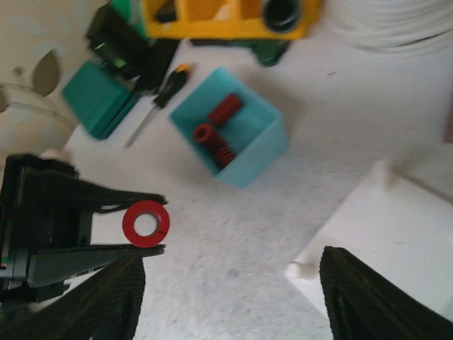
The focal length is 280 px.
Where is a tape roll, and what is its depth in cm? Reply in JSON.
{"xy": [144, 207], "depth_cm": 19.6}
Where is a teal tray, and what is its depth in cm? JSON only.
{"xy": [250, 129], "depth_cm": 41.2}
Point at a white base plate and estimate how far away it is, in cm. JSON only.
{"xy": [392, 223], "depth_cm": 28.2}
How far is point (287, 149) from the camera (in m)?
0.37
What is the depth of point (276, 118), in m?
0.32
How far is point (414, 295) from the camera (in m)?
0.25
